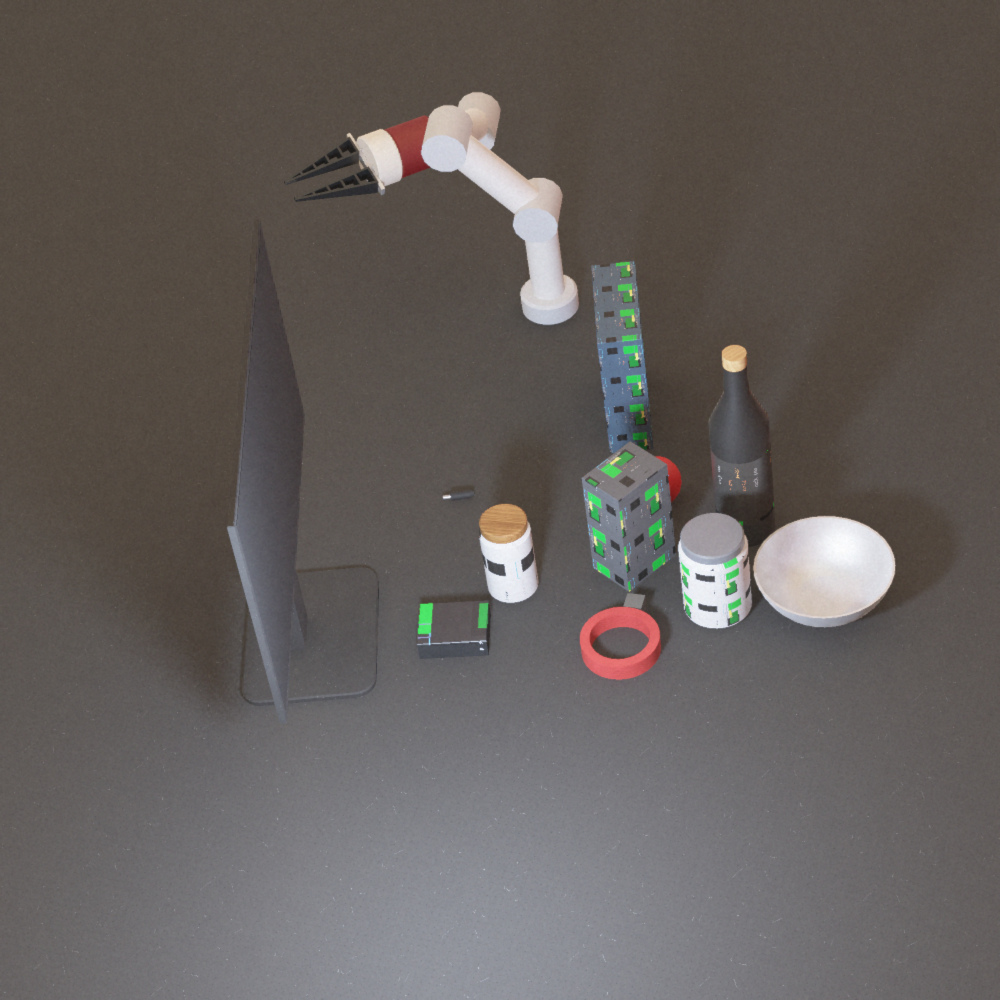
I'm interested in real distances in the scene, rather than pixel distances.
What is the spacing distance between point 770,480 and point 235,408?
2.649 feet

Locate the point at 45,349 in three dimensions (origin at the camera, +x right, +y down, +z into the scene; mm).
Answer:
(-665, -220, 3766)

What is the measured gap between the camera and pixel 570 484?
3.439m

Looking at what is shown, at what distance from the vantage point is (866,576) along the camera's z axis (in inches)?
127.57

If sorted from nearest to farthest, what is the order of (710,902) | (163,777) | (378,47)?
(710,902)
(163,777)
(378,47)

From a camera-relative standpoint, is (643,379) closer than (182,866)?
No

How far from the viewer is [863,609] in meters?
3.142

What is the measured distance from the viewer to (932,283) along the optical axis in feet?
11.952

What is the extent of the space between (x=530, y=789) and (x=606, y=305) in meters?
0.684

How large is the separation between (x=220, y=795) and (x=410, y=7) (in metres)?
1.667

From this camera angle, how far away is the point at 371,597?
331.9 centimetres

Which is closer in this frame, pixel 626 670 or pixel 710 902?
pixel 710 902

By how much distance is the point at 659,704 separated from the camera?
3.148 meters

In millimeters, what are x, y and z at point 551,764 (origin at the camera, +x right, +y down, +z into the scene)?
(62, 318, 3101)

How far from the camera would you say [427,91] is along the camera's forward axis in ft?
13.497

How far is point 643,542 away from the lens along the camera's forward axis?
325.6 centimetres

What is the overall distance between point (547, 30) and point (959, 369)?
105.6 centimetres

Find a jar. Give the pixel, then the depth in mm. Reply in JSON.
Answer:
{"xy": [508, 553], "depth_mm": 3227}
